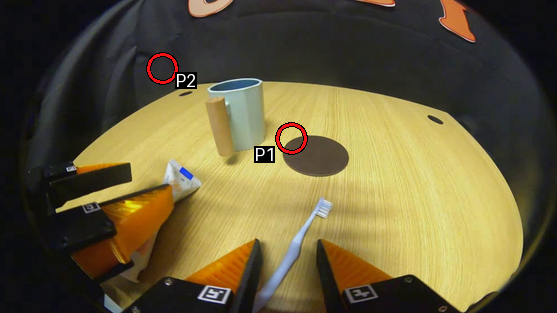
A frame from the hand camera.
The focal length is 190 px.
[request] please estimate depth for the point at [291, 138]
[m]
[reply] 0.275 m
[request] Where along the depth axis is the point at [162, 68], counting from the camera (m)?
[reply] 0.520 m
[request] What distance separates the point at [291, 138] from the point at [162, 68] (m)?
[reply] 0.660 m
